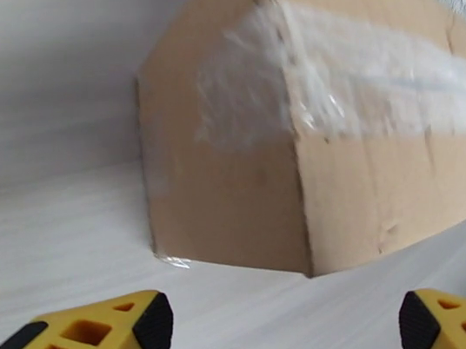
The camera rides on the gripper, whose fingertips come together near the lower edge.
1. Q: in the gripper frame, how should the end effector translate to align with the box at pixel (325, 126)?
Translate 0.5 inches right and 1.3 inches up.
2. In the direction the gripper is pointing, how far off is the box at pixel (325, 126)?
The box at pixel (325, 126): 2.0 inches.
